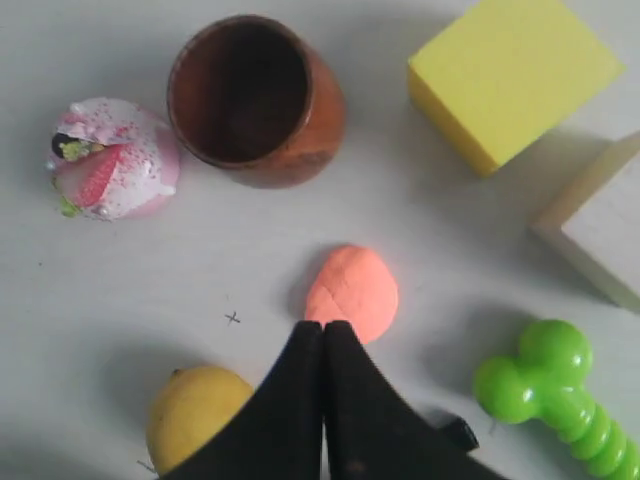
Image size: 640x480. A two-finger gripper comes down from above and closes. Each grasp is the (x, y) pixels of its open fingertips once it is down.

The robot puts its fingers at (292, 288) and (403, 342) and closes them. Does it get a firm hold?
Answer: Yes

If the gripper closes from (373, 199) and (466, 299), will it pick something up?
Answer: No

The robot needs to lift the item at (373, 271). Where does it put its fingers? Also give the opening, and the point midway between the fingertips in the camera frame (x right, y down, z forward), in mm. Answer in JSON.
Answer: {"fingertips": [[321, 237], [399, 346]], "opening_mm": 72, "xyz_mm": [23, 39, 272]}

